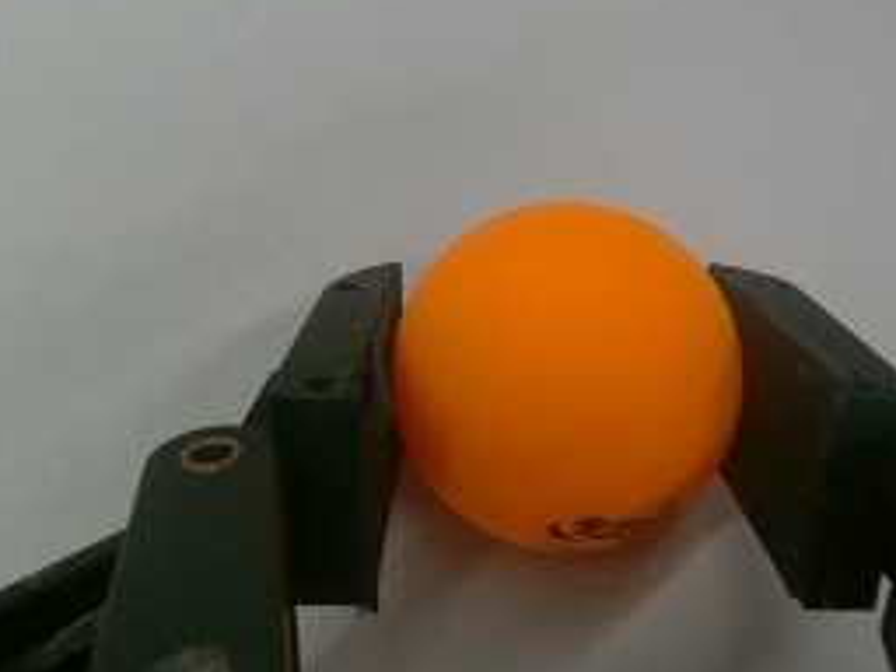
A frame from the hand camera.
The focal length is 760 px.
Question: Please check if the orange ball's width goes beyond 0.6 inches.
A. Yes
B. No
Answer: A. Yes

